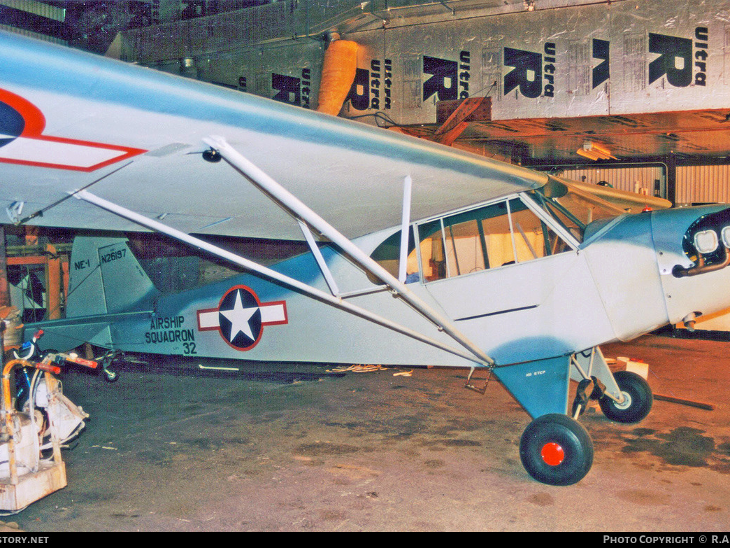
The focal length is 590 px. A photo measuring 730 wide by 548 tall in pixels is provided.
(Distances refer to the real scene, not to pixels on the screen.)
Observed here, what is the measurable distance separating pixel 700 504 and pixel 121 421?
207 inches

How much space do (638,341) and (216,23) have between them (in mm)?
10046

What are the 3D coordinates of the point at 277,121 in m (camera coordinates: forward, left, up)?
(2.70, 0.40, 0.70)

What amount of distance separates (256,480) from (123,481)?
101 centimetres

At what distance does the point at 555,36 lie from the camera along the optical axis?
8323 millimetres

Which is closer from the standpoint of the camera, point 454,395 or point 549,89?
point 454,395

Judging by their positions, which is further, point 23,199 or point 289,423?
point 289,423

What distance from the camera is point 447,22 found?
29.5 ft

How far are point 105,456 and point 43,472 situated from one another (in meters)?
1.08

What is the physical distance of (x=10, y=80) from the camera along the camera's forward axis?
1870mm

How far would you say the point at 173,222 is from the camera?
4343mm

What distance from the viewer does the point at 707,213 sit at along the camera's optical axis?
408cm

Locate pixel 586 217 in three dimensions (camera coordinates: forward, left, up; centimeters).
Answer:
(491, -187, 48)

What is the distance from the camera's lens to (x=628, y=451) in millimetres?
4895

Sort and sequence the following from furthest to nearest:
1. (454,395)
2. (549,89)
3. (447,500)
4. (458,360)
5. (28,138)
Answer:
1. (549,89)
2. (454,395)
3. (458,360)
4. (447,500)
5. (28,138)

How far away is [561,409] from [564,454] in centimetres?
35

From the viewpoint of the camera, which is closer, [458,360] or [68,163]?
[68,163]

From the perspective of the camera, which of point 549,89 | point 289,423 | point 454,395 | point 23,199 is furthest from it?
point 549,89

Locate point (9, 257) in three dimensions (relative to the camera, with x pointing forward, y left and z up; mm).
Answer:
(9678, 5739, 260)

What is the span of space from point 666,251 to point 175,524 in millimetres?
3768

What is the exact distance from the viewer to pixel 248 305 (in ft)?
19.3

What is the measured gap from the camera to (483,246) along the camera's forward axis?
467 cm

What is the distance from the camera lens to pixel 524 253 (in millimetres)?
4552
